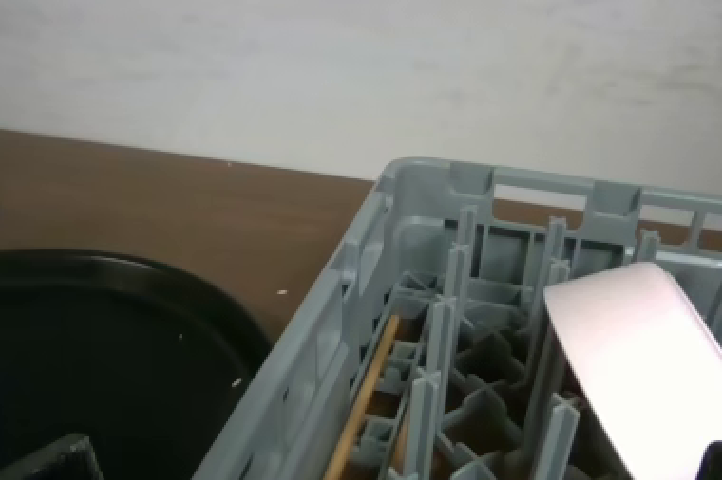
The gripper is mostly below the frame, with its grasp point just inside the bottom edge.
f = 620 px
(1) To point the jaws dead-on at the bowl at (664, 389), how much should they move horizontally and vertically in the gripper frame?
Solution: 0.101 metres right, then 0.072 metres down
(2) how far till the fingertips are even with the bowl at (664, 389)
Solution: 0.113 metres
